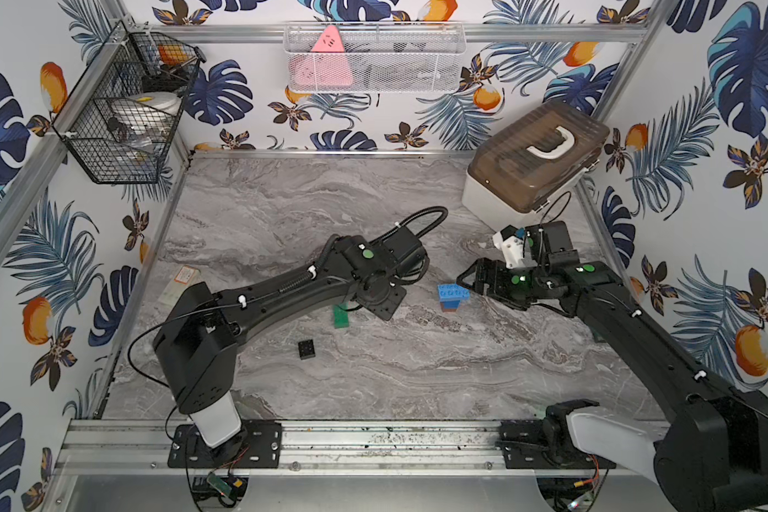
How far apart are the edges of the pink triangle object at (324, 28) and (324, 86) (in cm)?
12.2
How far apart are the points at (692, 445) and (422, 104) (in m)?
0.910
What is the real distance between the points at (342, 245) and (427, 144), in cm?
76.2
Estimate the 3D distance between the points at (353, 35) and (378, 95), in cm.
22.2
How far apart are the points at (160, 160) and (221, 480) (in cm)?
58.9
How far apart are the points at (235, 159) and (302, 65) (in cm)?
42.7
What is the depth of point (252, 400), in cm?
81.7
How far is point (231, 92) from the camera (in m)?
1.119
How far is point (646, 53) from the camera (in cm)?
96.8
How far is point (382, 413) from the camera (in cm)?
80.0
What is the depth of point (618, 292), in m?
0.560
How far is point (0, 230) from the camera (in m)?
0.591
